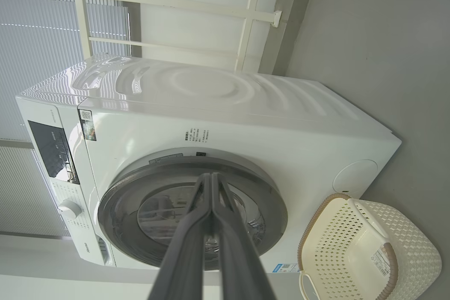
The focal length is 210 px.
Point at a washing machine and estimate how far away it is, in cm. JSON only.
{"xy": [139, 123], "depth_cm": 40.9}
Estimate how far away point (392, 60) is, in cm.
50.6
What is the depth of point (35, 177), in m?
1.846
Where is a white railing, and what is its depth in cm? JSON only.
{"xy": [247, 12], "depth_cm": 108.9}
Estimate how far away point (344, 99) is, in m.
0.671
